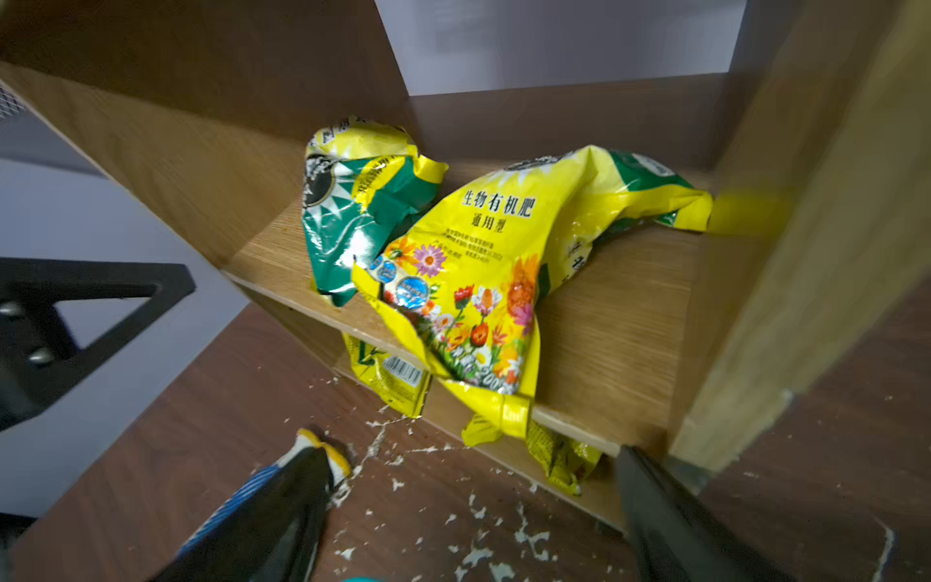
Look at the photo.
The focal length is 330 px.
**How far across, left or right, is the yellow fertilizer bag near <454, 285> from the jaws?**
0.6 centimeters to the left.

**How should the TCP move vertically in its camera image, up or down, to point straight at the yellow fertilizer bag near <454, 285>?**
Go up to aim at the yellow fertilizer bag near <454, 285>.

**Going 10 centimeters along the direction the fingers point: short of the yellow fertilizer bag near <454, 285> still? Answer yes or no.**
No.

